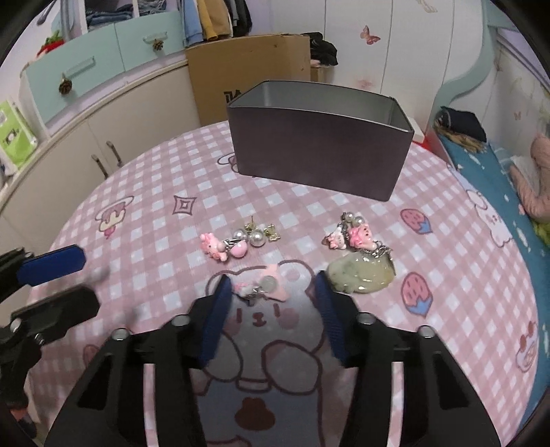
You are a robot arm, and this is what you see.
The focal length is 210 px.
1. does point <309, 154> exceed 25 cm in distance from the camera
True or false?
False.
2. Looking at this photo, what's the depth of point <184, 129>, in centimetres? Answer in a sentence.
The camera sees point <184, 129> at a depth of 83.0 cm.
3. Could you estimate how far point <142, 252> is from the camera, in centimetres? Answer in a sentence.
The estimated depth of point <142, 252> from the camera is 14.6 cm.
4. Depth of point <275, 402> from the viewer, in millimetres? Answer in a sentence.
The camera sees point <275, 402> at a depth of 84 mm.
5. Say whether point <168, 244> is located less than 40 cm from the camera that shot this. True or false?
True.
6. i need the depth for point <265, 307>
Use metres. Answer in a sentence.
Relative to the camera, point <265, 307> sits at a depth of 0.119 m.
